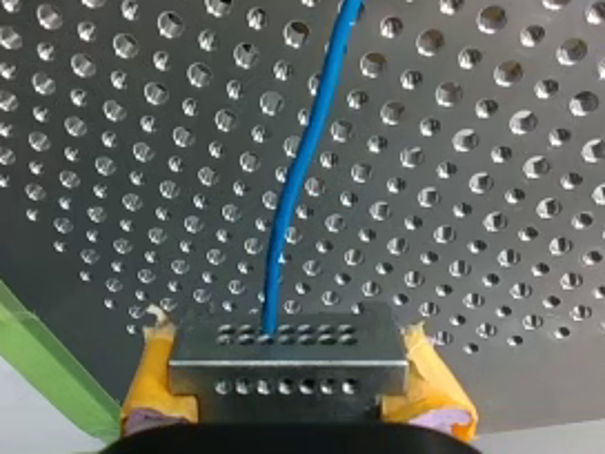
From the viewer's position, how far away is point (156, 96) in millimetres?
260

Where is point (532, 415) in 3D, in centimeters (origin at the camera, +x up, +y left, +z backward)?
(-9.7, -11.9, -34.9)

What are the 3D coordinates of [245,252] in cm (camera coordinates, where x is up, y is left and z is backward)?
(-1.2, 2.6, -30.4)

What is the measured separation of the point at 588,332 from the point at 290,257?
0.453 feet

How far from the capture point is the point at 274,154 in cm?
26.8

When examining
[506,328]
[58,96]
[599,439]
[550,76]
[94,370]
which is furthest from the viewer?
[94,370]

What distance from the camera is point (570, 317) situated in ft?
0.99

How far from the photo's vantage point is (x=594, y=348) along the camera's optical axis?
1.021 feet

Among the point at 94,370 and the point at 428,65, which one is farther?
the point at 94,370

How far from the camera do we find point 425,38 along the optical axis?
231mm

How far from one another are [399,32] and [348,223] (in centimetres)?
8.5

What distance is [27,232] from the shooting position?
1.035 ft

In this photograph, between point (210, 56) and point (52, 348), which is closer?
point (210, 56)

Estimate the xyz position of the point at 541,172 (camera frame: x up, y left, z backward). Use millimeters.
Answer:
(20, -90, -259)

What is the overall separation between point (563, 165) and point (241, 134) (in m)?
0.12

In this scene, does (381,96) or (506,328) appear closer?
(381,96)

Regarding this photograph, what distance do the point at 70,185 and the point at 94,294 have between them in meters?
0.07

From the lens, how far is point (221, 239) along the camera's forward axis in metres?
0.30

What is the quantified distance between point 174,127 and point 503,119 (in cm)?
12.4

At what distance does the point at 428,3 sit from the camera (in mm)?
223

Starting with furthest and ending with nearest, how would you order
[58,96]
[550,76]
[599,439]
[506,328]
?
[599,439]
[506,328]
[58,96]
[550,76]

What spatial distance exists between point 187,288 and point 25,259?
0.271ft

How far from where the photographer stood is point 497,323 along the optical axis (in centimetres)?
31.0
